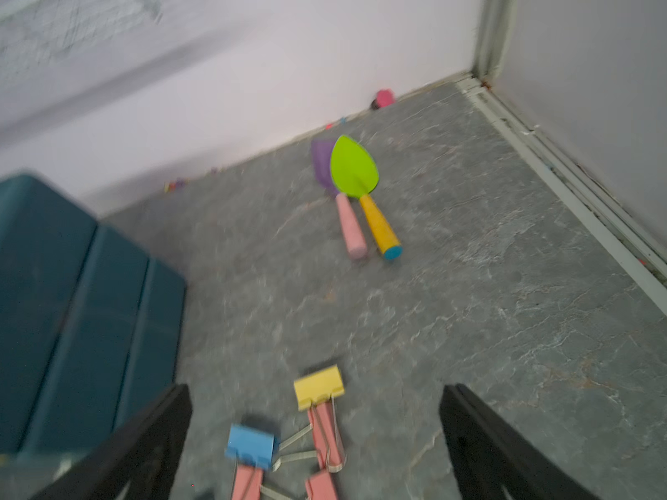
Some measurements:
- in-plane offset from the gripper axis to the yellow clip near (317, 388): 0.4 centimeters to the right, 17.1 centimeters down.
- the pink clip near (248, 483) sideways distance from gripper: 6.3 centimeters to the left.
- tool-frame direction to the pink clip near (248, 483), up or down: Down.
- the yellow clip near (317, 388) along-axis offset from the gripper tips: 13.8 centimeters.
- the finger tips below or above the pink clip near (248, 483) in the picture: Above.
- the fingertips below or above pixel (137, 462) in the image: Above.
